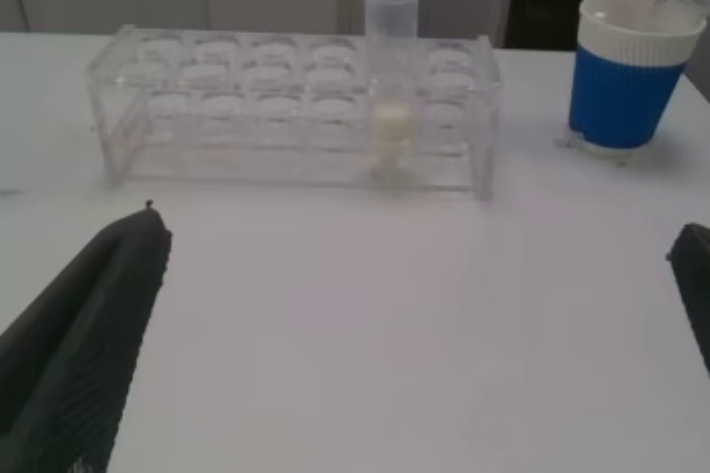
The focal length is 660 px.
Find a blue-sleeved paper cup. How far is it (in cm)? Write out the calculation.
Position in the image: (635, 54)
Edges: (577, 52), (670, 95)
Size in the image = √((670 − 577)² + (95 − 52)²) = 102 px
Physical size ≈ 6.6 cm
Distance = focal length × physical size / size in the image = 660 × 6.6 / 102 = 42.7 cm
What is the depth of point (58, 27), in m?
1.403
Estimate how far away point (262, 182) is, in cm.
41.9
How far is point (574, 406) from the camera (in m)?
0.292
